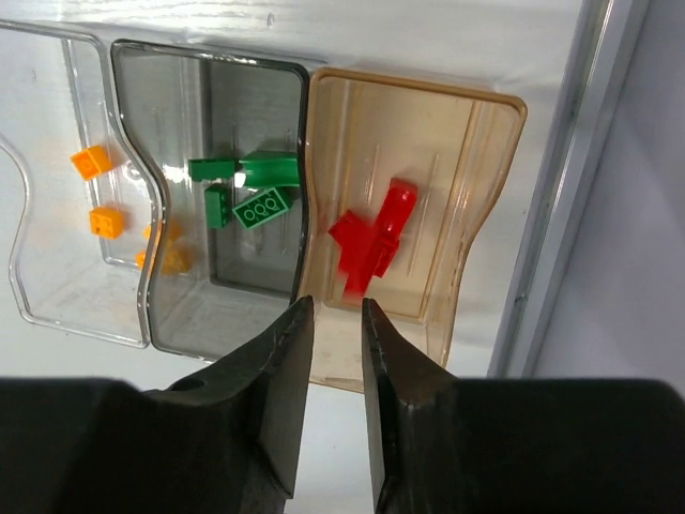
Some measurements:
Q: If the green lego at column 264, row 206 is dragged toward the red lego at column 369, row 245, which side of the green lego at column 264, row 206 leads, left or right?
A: right
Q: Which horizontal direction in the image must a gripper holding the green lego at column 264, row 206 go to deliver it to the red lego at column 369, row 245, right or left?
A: right
